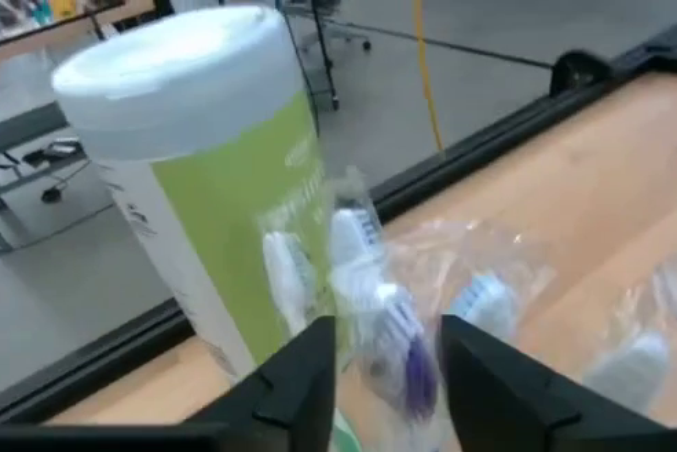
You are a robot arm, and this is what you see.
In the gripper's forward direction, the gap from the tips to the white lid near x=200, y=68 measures 8.2cm.
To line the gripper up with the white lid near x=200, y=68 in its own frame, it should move 6.4cm to the left and 6.3cm up.
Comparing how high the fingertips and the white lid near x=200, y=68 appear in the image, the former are lower.
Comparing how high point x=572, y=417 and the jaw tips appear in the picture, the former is lower.
